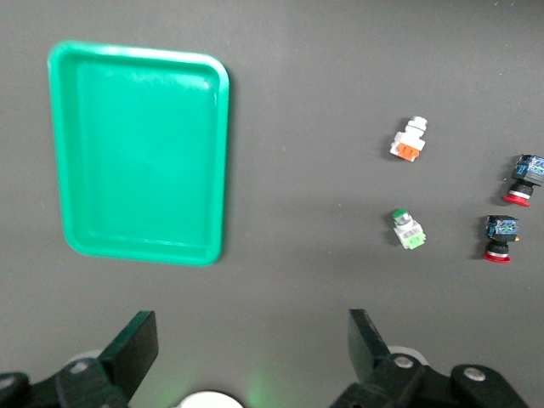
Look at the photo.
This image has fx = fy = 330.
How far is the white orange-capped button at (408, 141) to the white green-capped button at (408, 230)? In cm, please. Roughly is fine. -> Approximately 14 centimetres.
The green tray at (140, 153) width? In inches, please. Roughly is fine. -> 11 inches or so.
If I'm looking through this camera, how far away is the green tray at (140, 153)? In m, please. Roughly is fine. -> About 0.54 metres from the camera.
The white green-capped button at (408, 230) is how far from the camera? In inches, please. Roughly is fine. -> About 21 inches from the camera.
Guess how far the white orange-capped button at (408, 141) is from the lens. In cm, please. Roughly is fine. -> Approximately 49 centimetres.
